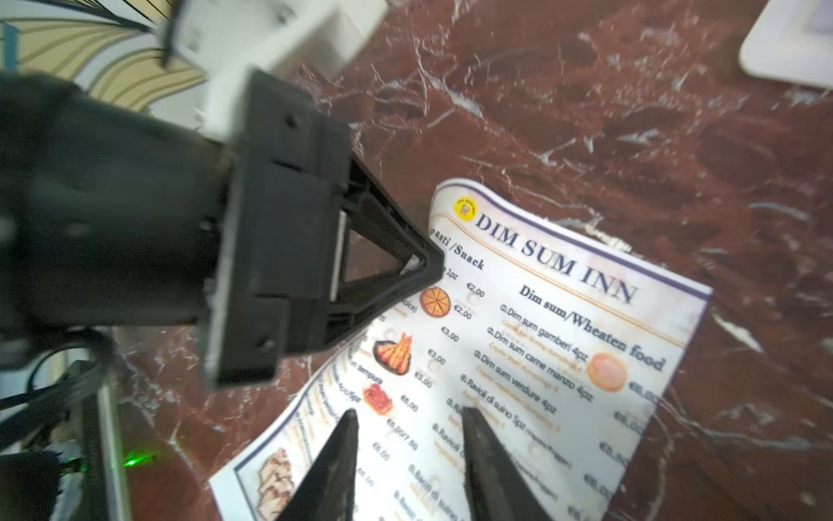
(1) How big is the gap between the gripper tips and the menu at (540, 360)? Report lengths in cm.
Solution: It measures 7 centimeters.
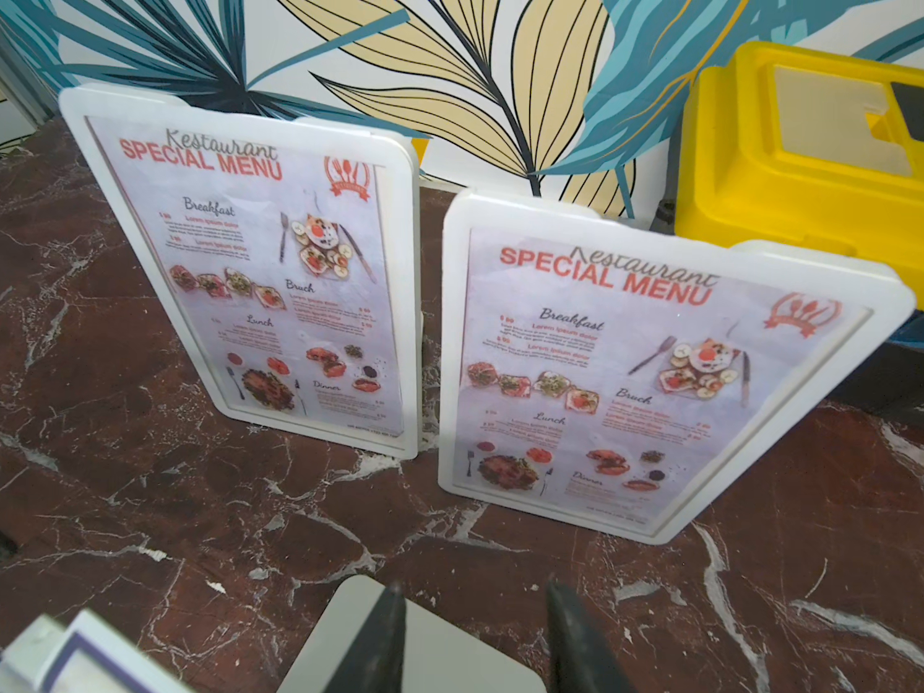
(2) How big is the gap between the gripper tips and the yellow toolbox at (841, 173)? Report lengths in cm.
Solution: It measures 28 centimeters.
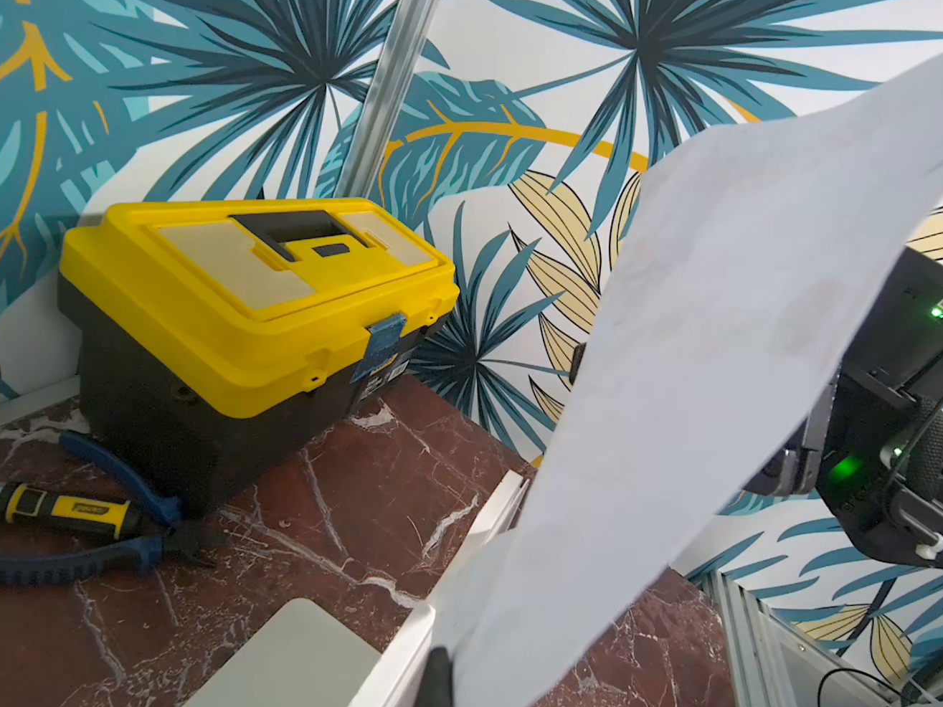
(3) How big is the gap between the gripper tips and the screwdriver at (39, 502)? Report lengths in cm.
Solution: It measures 36 centimeters.
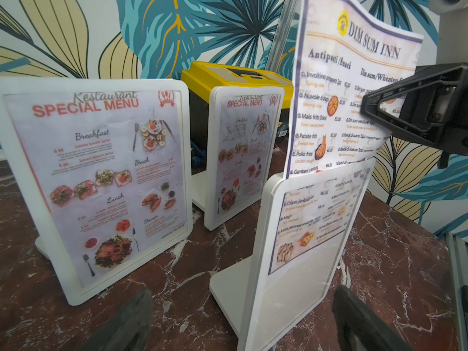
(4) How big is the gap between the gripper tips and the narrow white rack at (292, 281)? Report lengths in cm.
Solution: It measures 15 centimeters.
